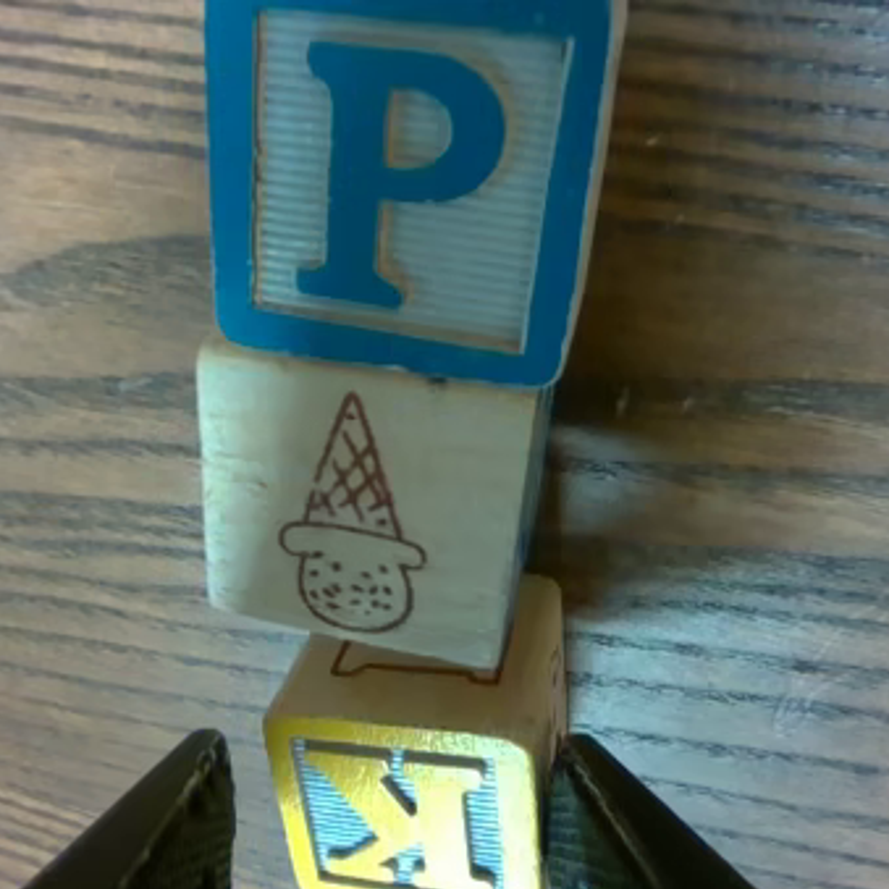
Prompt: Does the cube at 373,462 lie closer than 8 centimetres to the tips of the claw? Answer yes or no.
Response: Yes

